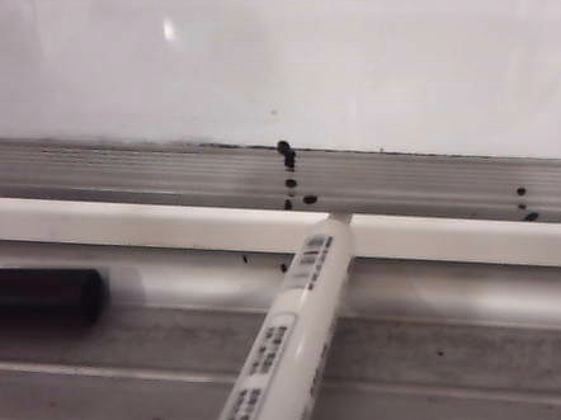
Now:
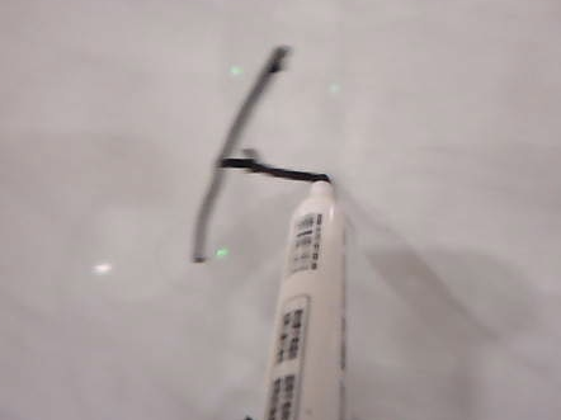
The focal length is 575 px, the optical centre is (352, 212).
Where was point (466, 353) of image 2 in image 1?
out of view
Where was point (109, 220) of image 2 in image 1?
out of view
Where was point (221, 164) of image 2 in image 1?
out of view
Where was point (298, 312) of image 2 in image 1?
moved
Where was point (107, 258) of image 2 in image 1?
out of view
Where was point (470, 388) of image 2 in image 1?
out of view
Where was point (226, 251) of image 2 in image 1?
out of view
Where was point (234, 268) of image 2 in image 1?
out of view
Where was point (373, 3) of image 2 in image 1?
out of view
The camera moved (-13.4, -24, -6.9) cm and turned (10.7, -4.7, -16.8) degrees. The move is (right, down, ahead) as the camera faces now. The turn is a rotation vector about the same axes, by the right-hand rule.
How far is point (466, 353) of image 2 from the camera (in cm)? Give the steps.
In image 1: out of view, so can't triangulate
Depth ≈ 17.8 cm
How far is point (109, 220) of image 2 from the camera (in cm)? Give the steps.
In image 1: out of view, so can't triangulate
Depth ≈ 20.1 cm
